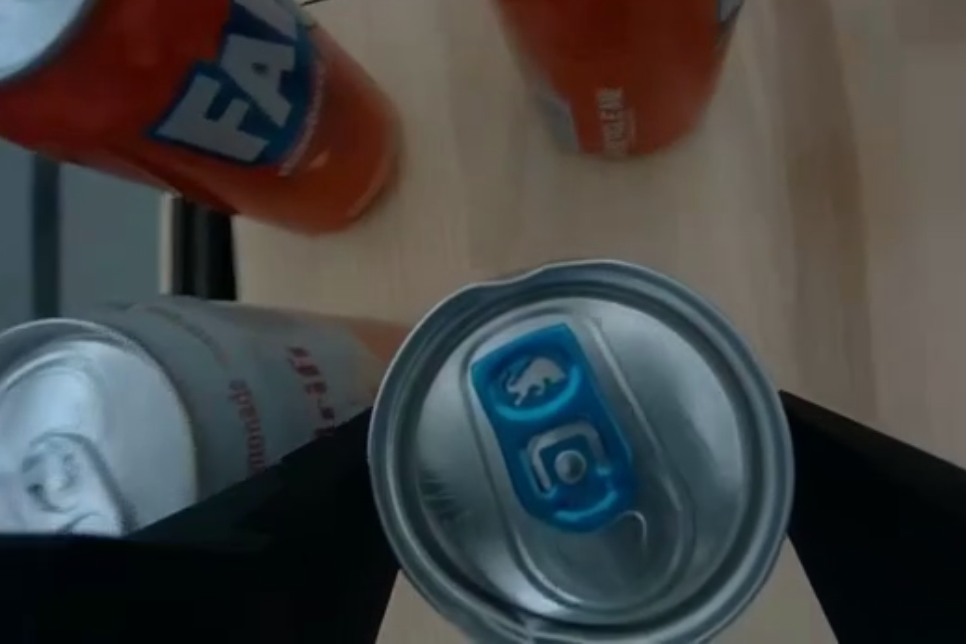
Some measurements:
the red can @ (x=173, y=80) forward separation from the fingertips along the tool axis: 0.028 meters
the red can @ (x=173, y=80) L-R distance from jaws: 0.083 meters left
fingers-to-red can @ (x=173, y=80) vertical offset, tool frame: 0.059 meters up
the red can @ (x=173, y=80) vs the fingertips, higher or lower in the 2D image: higher
